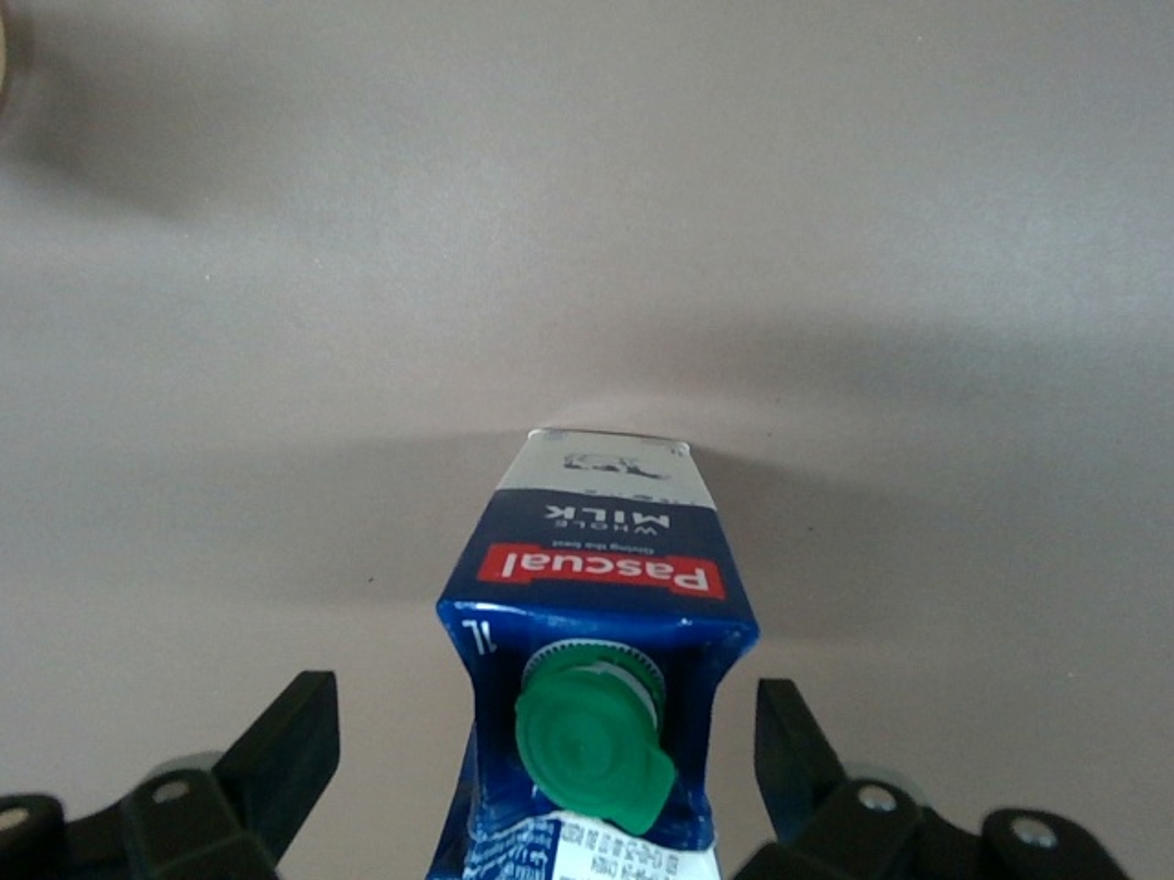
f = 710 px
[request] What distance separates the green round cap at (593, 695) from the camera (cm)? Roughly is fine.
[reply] That's 13 centimetres.
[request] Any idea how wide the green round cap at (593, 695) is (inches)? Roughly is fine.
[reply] 1 inch wide.
